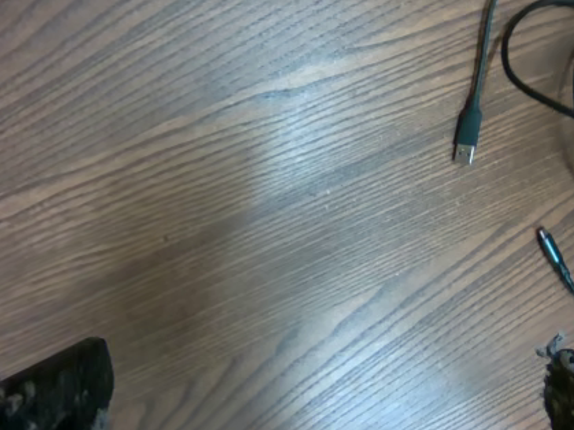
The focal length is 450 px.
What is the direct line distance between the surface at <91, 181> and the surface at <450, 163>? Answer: ~9.6 in
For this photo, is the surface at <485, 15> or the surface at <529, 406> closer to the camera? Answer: The surface at <485, 15> sits closer.
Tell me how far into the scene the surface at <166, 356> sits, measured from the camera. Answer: Around 12.5 in.
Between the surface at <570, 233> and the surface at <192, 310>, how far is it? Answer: About 11.6 in apart.
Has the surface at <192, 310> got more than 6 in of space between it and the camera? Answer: Yes.
